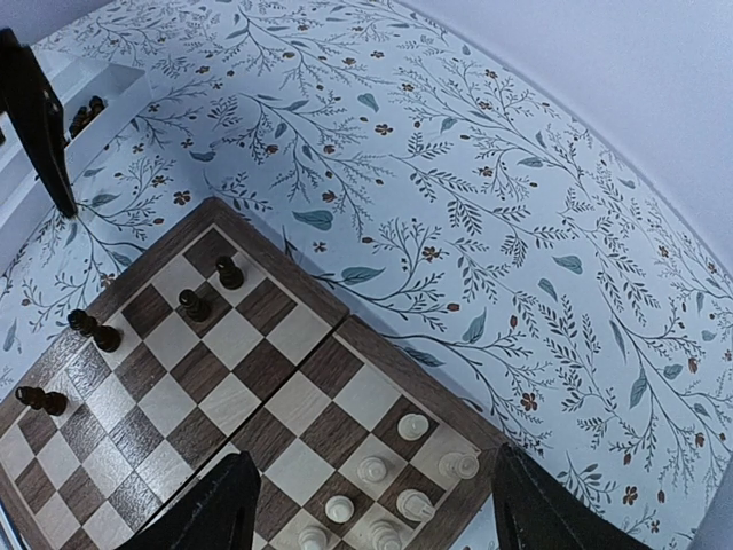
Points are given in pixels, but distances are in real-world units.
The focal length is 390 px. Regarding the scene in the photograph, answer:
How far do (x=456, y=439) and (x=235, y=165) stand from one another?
285 mm

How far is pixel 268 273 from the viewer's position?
0.258 meters

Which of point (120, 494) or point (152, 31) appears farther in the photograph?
point (152, 31)

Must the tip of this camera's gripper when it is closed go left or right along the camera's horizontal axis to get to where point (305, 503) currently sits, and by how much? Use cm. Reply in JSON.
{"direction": "left", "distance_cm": 3.8}

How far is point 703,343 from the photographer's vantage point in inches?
11.60

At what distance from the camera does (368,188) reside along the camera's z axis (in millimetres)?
330

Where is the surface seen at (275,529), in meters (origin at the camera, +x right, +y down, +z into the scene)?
(-0.053, 0.147, 0.186)

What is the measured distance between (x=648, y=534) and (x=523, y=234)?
28.8 cm

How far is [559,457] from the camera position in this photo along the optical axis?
24.1 centimetres

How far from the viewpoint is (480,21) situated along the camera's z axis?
18.26 inches

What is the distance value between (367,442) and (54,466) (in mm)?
213

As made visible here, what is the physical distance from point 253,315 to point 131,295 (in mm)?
94

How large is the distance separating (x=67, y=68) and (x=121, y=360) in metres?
0.421

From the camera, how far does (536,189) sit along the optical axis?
1.156 ft

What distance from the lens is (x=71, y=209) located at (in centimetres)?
15.3

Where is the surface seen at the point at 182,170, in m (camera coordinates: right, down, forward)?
(-0.170, -0.093, 0.322)

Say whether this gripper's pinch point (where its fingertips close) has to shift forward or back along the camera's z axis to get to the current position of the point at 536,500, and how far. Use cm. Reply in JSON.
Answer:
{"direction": "back", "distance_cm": 2.7}

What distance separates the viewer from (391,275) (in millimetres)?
294

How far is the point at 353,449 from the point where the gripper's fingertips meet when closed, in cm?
13.0

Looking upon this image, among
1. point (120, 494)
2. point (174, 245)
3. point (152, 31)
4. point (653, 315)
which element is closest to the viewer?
point (120, 494)

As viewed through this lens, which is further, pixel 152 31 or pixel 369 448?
pixel 152 31

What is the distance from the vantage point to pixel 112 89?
0.365 meters

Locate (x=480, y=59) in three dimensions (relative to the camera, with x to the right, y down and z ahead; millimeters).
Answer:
(149, -283, 452)

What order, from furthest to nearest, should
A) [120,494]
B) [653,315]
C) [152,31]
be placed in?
[152,31]
[653,315]
[120,494]

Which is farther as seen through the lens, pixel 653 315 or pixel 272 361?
pixel 653 315

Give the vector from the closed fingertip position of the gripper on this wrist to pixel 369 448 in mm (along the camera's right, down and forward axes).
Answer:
(-1, 51, 120)

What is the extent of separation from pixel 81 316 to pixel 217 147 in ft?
0.686
